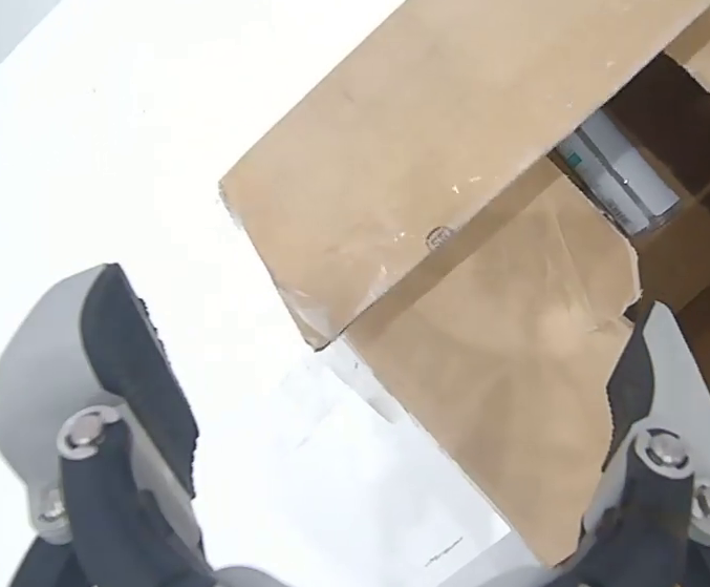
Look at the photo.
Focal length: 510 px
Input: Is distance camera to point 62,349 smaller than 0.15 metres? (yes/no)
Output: Yes
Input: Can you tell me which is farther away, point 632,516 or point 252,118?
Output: Point 252,118
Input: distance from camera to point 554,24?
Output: 0.171 metres
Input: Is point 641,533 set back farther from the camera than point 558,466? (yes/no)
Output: No
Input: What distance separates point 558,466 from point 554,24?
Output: 0.173 metres
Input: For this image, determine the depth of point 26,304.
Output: 0.455 metres
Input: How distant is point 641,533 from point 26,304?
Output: 0.510 metres
